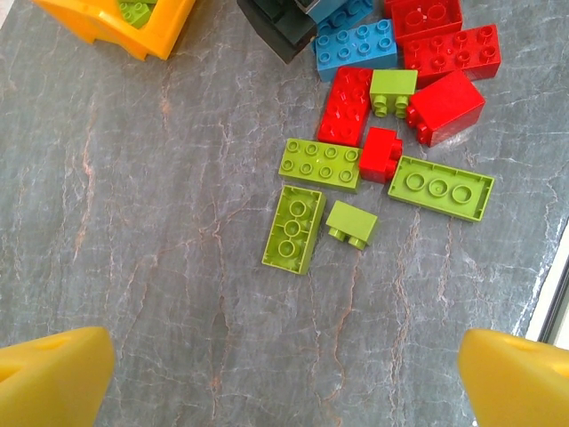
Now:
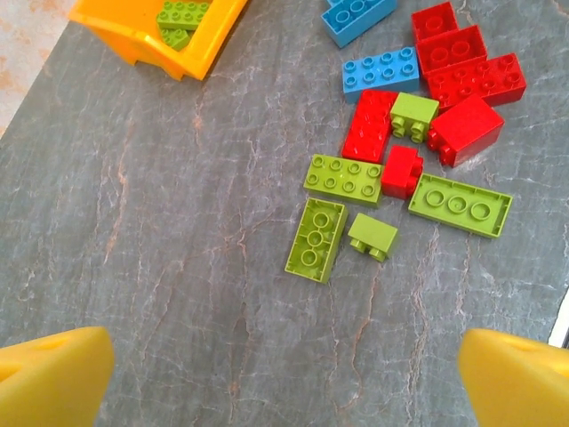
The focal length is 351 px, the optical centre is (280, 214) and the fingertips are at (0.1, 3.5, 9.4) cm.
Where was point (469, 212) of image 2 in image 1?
[451, 195]
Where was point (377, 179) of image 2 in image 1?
[355, 163]
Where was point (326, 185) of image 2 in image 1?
[302, 171]
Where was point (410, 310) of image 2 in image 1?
[391, 298]
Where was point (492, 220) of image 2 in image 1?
[474, 203]
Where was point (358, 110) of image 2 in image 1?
[334, 89]
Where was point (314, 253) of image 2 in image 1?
[291, 243]
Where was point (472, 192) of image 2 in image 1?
[453, 174]
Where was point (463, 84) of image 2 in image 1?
[439, 53]
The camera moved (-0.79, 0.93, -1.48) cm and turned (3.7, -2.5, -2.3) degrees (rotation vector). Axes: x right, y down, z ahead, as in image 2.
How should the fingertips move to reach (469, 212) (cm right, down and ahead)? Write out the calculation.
Match in image 1: (451, 195)
Lens distortion: small
With the camera's turn undone = (451, 195) rotated by (-3.7, 2.5, 2.3) degrees = (470, 225)
Shift in y = 225 - 212 = 13 px
Pixels from centre = 225 - 214 = 11 px
Depth = (focal length × move down - pixels from centre × move ahead) / shift = (351 × 0.93 - 11 × (-1.48)) / 13 = (326.43 - (-16.28)) / 13 = 342.71 / 13 = 26.4 cm
Right of the camera ≈ 14.5 cm
Down from the camera ≈ -0.2 cm
Offset = (right, down, depth) - fingertips = (14.5, -0.2, 26.4) - (0.1, 3.5, 9.4) = (14.4, -3.7, 17.0) cm
Between the fingers? no
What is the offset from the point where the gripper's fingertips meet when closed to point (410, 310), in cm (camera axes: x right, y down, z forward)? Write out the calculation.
Match in image 1: (391, 298)
Lens distortion: small
With the camera's turn undone = (391, 298) rotated by (-3.7, 2.5, 2.3) degrees = (406, 329)
Shift in y = 329 - 310 = 19 px
Pixels from centre = 329 - 214 = 115 px
Depth = (focal length × move down - pixels from centre × move ahead) / shift = (351 × 0.93 - 115 × (-1.48)) / 19 = (326.43 - (-170.2)) / 19 = 496.63 / 19 = 26.1 cm
Right of the camera = (x - centre x) × depth / focal length = (410 - 280) × 26.1 / 351 = 9.7 cm
Down from the camera = (y - centre y) × depth / focal length = (310 - 214) × 26.1 / 351 = 7.1 cm
Offset = (right, down, depth) - fingertips = (9.7, 7.1, 26.1) - (0.1, 3.5, 9.4) = (9.6, 3.6, 16.7) cm
Between the fingers? no
